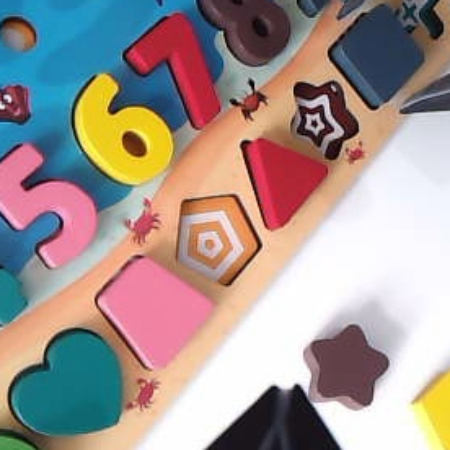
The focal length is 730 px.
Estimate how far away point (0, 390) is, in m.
0.245
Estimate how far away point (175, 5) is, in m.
0.287
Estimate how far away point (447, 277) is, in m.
0.332
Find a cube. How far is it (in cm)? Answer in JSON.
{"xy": [375, 54], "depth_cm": 32.7}
